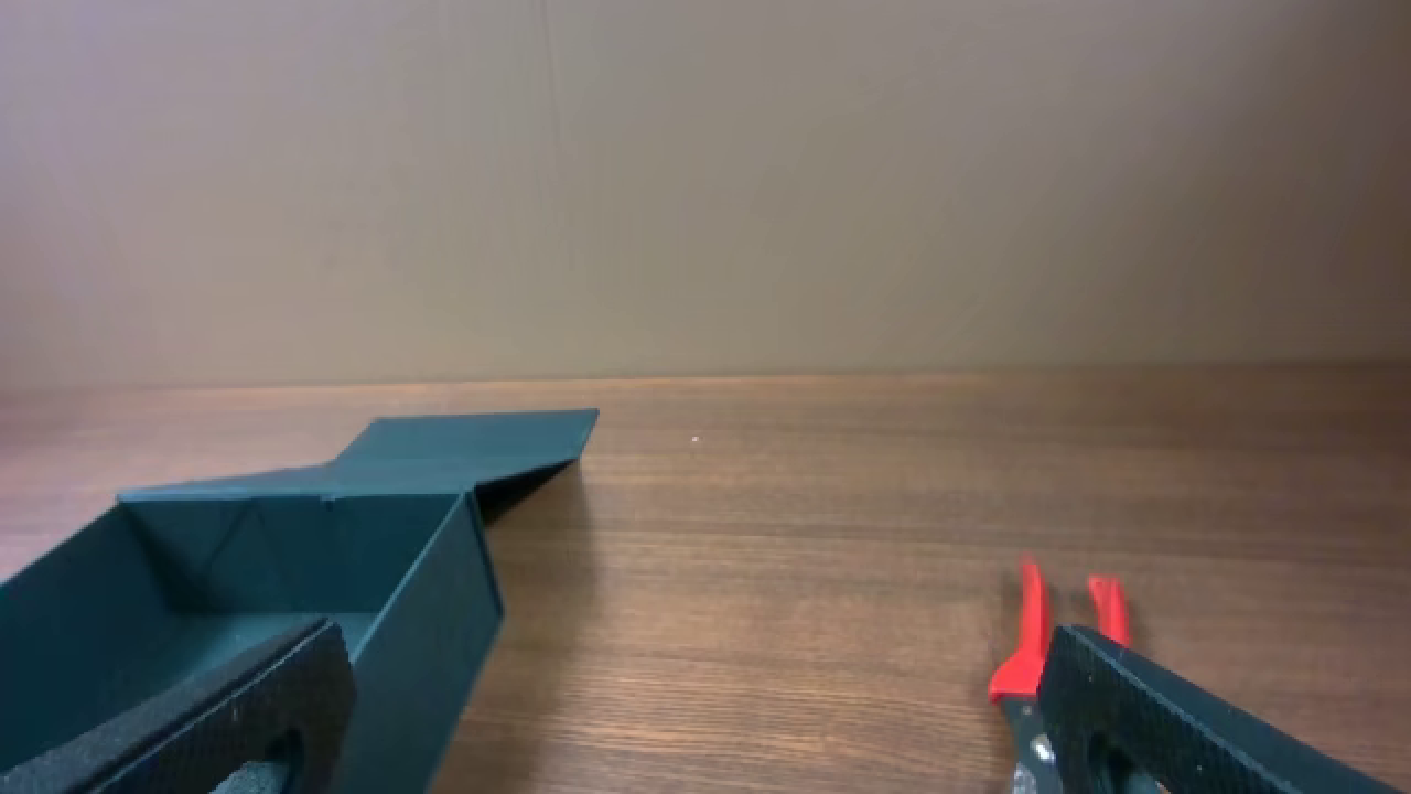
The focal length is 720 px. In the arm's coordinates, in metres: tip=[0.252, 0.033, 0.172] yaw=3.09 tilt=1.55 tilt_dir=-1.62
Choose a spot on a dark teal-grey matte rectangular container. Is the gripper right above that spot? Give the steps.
Dark teal-grey matte rectangular container: at (419, 596)
Where the gripper would land: below the image
Gap right in the image ≈ -0.125 m
Gap up in the image ≈ 0.158 m
Image right, in the arm's axes = (cos(yaw), sin(yaw)) = (cos(3.09), sin(3.09)) = (-0.999, 0.052)
Image up, in the arm's axes = (-sin(yaw), cos(yaw)) = (-0.052, -0.999)
Move = gap right * image right + gap up * image up = -0.125 * (-0.999, 0.052) + 0.158 * (-0.052, -0.999) = (0.117, -0.164) m
New position = tip + move = (0.252, 0.033) + (0.117, -0.164) = (0.369, -0.131) m
Distance to move = sqrt(0.117^2 + (-0.164)^2) = 0.201 m
Lined up (within 0.02 m)? 0.201 >= 0.02, so no
